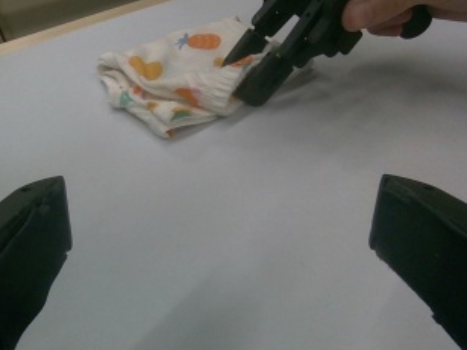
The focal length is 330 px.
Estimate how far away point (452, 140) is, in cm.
20.7
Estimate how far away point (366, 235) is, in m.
0.161
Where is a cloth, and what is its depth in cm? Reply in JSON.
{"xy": [169, 82], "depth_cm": 23.3}
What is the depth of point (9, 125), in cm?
25.5
